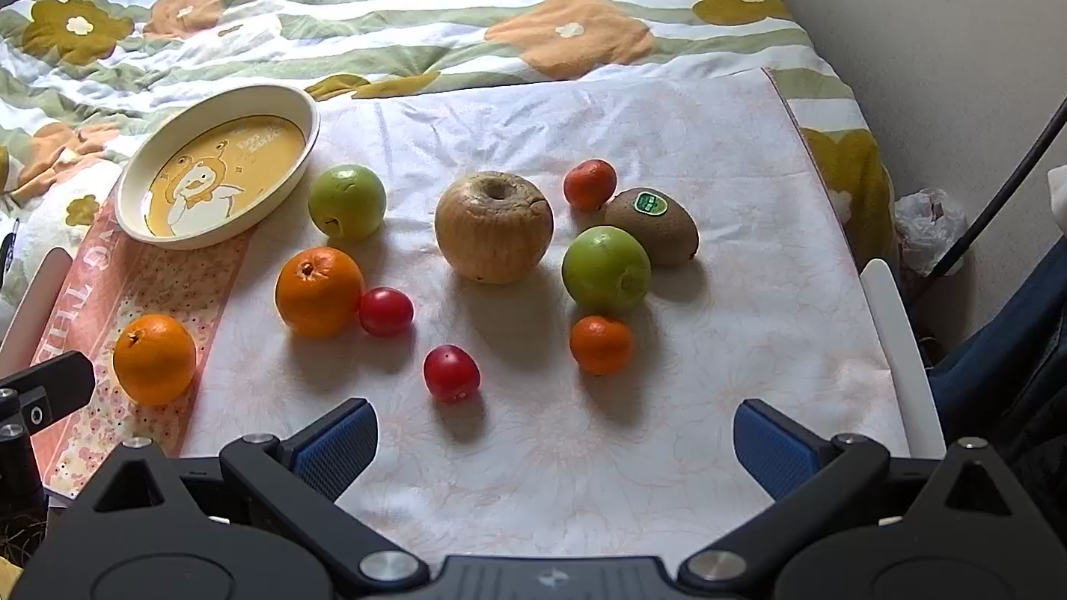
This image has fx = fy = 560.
Which way in the image would the kiwi need to slide to cover the orange at 317,293, right or left? left
For someone standing opposite the camera and facing it, is the kiwi to their right or left of the orange at 317,293? left
